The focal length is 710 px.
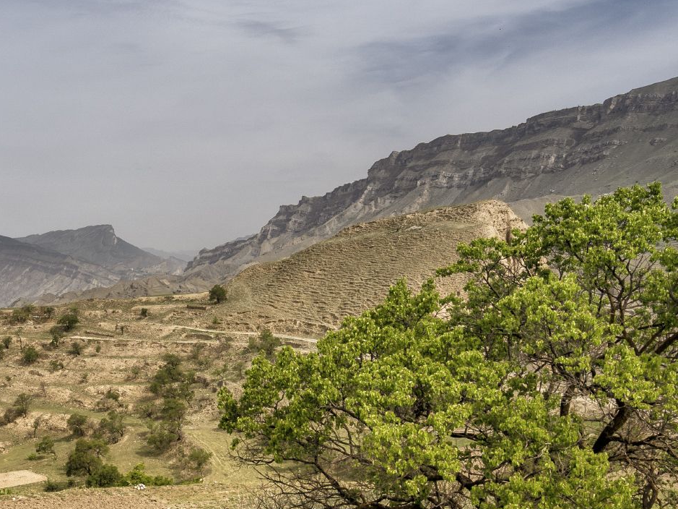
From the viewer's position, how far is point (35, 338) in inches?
2433

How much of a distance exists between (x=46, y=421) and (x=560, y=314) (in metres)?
42.0

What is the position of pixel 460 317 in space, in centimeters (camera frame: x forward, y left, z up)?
(1353, -190, -120)

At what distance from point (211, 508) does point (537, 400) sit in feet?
59.1

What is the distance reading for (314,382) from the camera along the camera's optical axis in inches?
454

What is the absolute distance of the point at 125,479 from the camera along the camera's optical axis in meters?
30.6

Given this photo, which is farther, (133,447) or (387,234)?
(387,234)

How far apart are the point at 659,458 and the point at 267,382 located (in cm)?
605

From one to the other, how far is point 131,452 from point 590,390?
33775 millimetres

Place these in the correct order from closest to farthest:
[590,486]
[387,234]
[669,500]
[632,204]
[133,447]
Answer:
1. [590,486]
2. [669,500]
3. [632,204]
4. [133,447]
5. [387,234]

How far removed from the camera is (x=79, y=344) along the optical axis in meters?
60.0

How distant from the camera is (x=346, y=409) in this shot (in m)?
11.1

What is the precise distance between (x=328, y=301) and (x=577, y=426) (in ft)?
202

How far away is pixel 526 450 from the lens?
35.9 ft

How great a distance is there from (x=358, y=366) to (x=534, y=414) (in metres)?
2.52

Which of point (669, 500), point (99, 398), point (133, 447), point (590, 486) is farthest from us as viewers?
point (99, 398)

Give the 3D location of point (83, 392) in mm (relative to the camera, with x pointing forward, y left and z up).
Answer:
(51181, 19672, -10722)

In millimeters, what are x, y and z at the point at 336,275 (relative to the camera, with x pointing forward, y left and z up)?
(76477, 1218, -2512)

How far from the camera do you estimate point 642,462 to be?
40.3 ft

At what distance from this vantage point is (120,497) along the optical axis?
87.0 feet

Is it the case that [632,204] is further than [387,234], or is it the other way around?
[387,234]

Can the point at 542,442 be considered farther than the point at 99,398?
No

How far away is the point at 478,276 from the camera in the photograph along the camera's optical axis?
14509 millimetres
